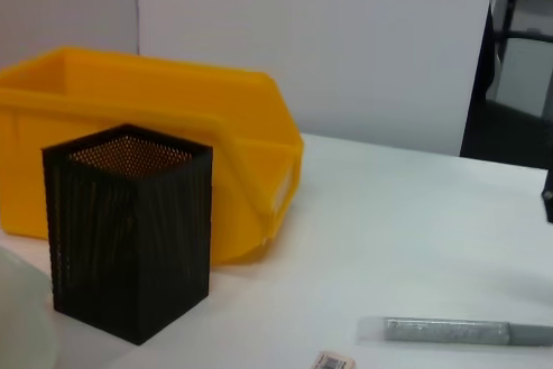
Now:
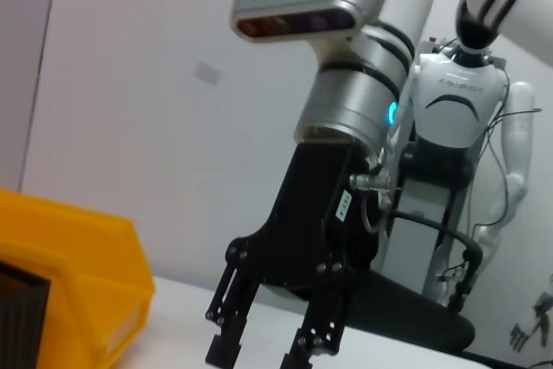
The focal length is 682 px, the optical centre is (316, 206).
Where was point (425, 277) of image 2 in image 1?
[545, 100]
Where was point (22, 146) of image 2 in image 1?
[132, 5]
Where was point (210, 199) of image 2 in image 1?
[335, 39]
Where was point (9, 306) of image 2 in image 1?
[178, 180]
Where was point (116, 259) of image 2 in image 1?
[259, 117]
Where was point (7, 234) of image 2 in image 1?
[144, 102]
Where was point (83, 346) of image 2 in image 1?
[251, 212]
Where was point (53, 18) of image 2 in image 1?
out of view
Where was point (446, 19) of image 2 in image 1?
out of view
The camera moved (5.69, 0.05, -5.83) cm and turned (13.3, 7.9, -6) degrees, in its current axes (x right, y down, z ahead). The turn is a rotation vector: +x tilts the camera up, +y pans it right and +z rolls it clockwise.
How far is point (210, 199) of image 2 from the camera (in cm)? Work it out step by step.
In image 1: (335, 39)
Lens distortion: small
Corrected for the turn = (335, 39) rotated by (-13.3, -7.9, 6) degrees = (250, 198)
Shift in x = 250 − 210 = 40 px
Pixels from centre = 250 − 316 = -66 px
Depth = (focal length × move right − pixels from centre × move ahead) ÷ shift = (682 × 5.69 − (-66) × (-5.83)) ÷ 40 = (3880.58 − 384.78) ÷ 40 = 3495.8 ÷ 40 = 87.4 cm
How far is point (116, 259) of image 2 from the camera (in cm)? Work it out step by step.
In image 1: (259, 117)
Lens distortion: small
Corrected for the turn = (259, 117) rotated by (-13.3, -7.9, 6) degrees = (164, 265)
Shift in x = 164 − 116 = 48 px
Pixels from centre = 164 − 316 = -152 px
Depth = (focal length × move right − pixels from centre × move ahead) ÷ shift = (682 × 5.69 − (-152) × (-5.83)) ÷ 48 = (3880.58 − 886.16) ÷ 48 = 2994.42 ÷ 48 = 62.4 cm
